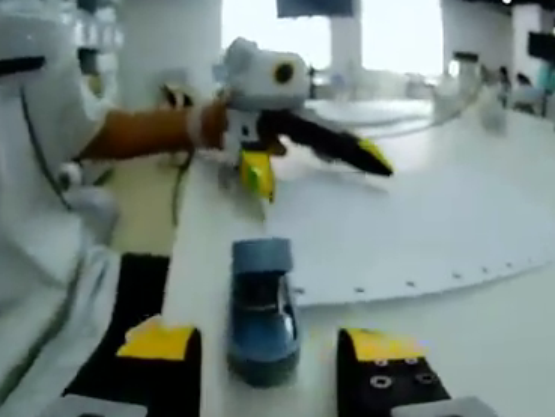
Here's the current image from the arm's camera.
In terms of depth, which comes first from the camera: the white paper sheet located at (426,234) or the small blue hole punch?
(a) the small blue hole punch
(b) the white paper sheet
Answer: a
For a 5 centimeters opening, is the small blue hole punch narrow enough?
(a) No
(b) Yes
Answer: b
